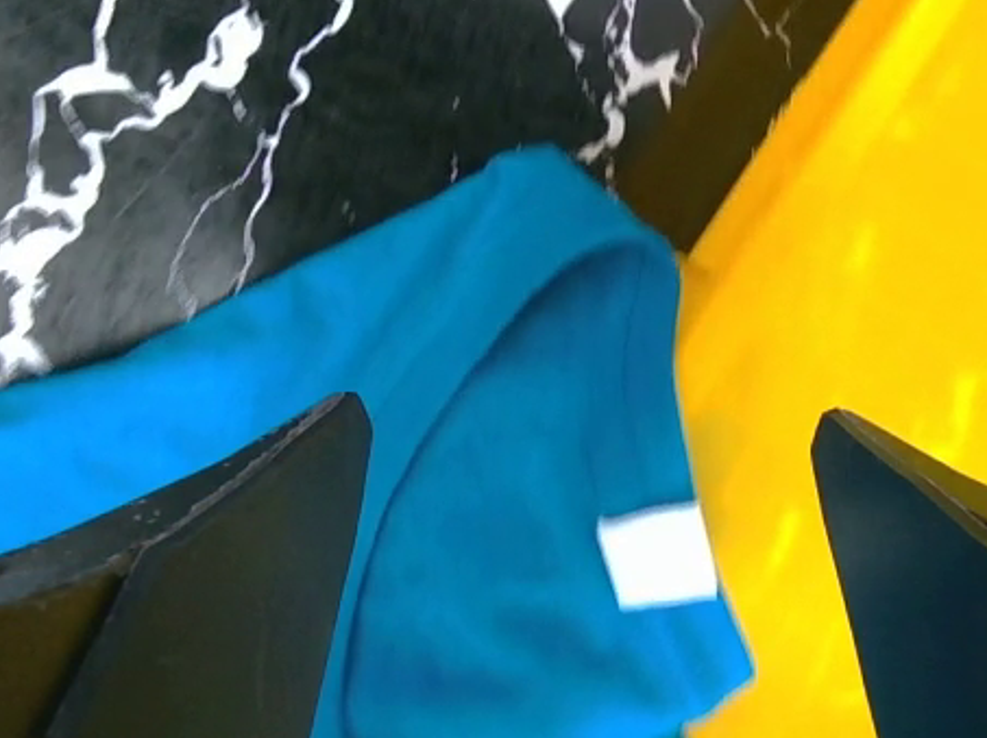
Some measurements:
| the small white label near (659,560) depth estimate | 0.201 metres |
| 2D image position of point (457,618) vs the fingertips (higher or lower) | lower |
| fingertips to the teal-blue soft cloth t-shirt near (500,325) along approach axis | 0.057 metres |
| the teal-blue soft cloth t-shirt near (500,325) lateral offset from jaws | left by 0.022 metres |
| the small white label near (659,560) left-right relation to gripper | right |
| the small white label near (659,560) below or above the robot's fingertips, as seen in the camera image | below |
